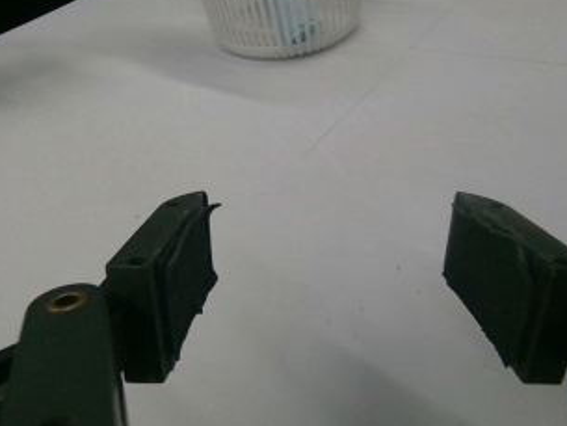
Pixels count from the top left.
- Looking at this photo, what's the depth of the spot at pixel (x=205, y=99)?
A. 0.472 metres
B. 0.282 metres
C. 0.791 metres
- B
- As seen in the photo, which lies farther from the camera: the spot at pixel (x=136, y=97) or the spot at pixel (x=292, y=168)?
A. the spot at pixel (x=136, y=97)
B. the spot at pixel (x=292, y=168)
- A
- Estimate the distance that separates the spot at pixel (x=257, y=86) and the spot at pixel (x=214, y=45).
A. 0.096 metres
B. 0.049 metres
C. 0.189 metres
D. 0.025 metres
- A
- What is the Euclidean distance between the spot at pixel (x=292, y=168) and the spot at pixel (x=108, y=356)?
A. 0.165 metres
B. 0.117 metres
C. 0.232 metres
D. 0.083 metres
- A
